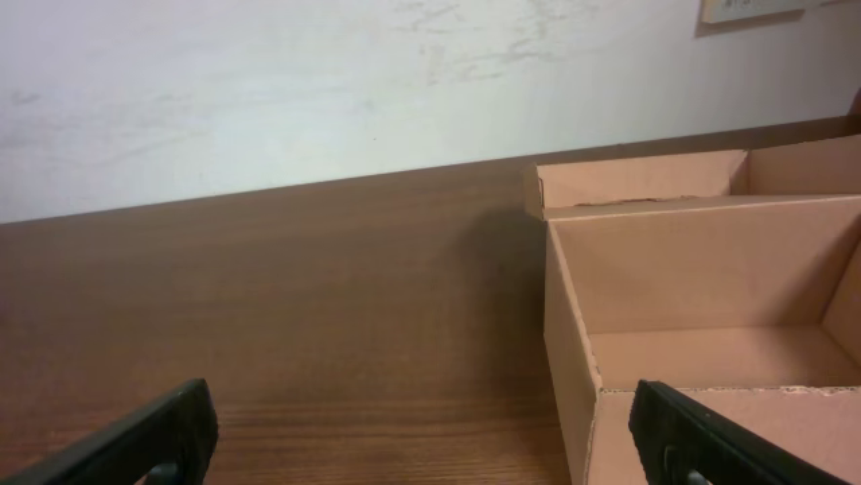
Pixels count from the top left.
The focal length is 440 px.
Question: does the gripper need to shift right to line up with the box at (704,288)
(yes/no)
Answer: yes

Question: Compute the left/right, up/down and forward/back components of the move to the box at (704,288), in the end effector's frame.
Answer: 188 millimetres to the right, 82 millimetres down, 185 millimetres forward

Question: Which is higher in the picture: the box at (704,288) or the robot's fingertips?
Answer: the box at (704,288)

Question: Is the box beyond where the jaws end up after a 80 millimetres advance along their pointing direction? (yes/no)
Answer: yes

